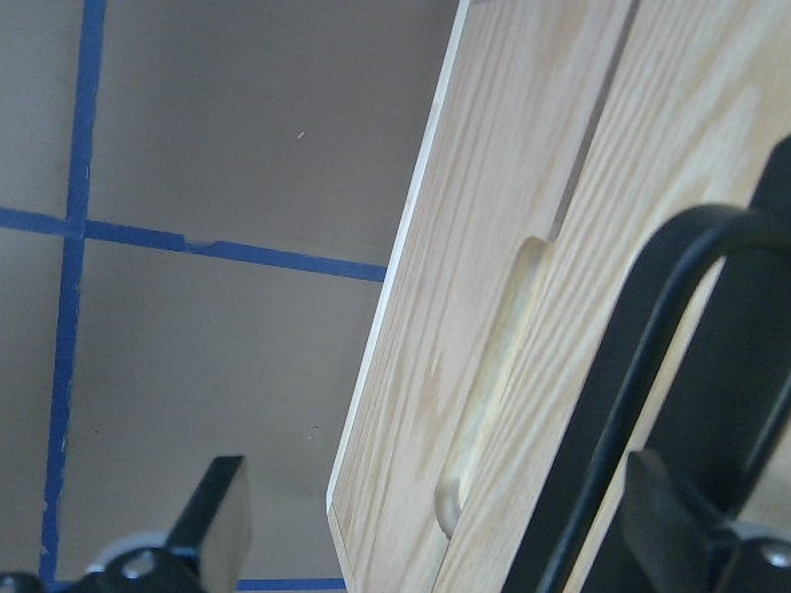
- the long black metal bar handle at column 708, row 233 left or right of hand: Right
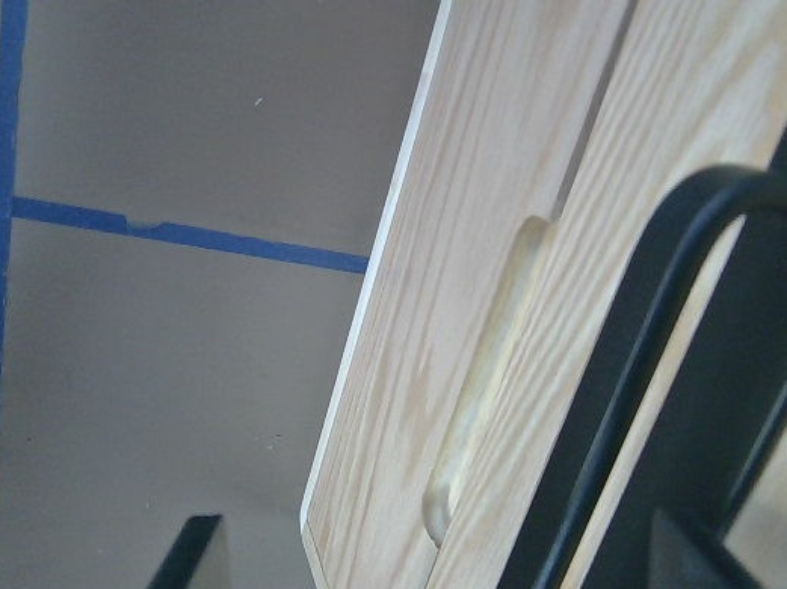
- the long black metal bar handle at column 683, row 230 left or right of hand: Right
